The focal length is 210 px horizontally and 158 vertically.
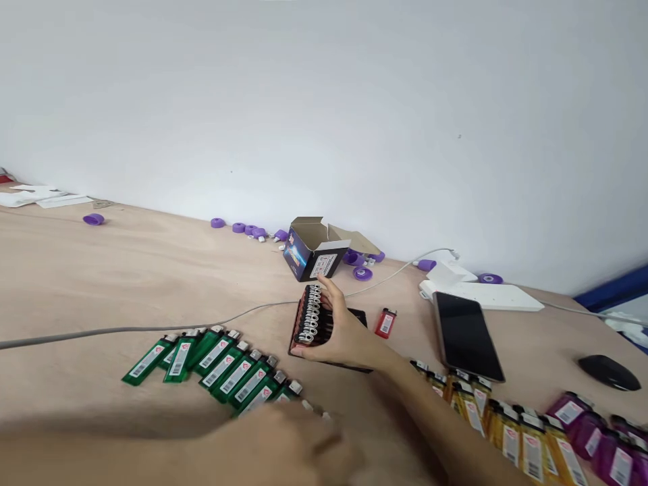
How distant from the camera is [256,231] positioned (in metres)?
0.557

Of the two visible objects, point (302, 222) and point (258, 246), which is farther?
point (258, 246)

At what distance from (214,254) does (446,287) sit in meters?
0.522

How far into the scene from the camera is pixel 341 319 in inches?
11.53

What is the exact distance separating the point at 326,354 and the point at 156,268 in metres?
0.378

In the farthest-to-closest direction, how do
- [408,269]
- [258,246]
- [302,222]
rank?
[408,269], [258,246], [302,222]

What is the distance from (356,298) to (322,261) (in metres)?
0.129

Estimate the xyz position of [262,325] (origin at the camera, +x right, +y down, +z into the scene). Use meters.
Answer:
(-0.106, 0.184, 0.341)

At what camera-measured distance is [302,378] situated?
298mm

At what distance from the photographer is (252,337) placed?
0.312 meters

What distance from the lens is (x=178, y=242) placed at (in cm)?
46.3

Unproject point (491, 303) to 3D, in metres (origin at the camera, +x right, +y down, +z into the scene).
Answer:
(0.333, 0.163, 0.518)

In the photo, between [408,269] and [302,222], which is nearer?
[302,222]

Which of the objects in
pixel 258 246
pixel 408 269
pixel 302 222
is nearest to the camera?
pixel 302 222

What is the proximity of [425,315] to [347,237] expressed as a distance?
25.0 centimetres

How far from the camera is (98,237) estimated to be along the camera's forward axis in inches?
15.99

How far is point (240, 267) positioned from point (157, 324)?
198 mm

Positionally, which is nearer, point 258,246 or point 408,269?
point 258,246

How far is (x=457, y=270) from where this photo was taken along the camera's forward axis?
1.623 ft

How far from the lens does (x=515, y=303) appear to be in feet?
1.769

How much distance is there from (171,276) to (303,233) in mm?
301

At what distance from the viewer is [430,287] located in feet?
1.684

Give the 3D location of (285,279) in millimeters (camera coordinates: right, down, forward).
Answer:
(-85, 105, 447)
